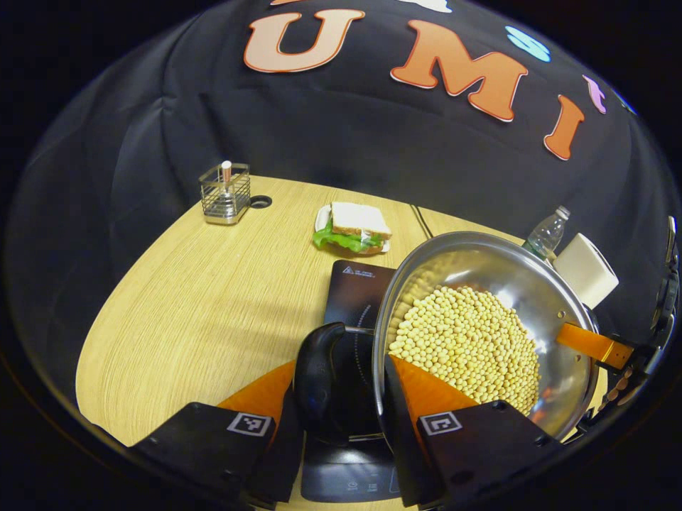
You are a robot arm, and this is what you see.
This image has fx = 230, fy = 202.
Determine the distance from the plate at (322, 220) to the steel pot at (512, 273). Report lengths in inches.
=> 13.6 inches
Determine the distance from the wooden table at (192, 297) to the black induction cooktop at (352, 284). Report lengths in inches.
=> 8.8 inches
Determine the distance from the spot at (294, 234) to the spot at (191, 388). Report lengths in inches.
=> 13.0 inches
Determine the distance from the spot at (272, 394) to the spot at (324, 184). Report lengths in inches.
=> 24.5 inches
Determine the distance from the spot at (425, 259) to the spot at (412, 389). Report lengths in inches.
=> 4.5 inches
Estimate how far from the lens the spot at (505, 372) is. Report lengths in inches.
=> 5.5 inches
Which has the lower depth value, the plate at (322, 220) or the steel pot at (512, 273)?
=> the steel pot
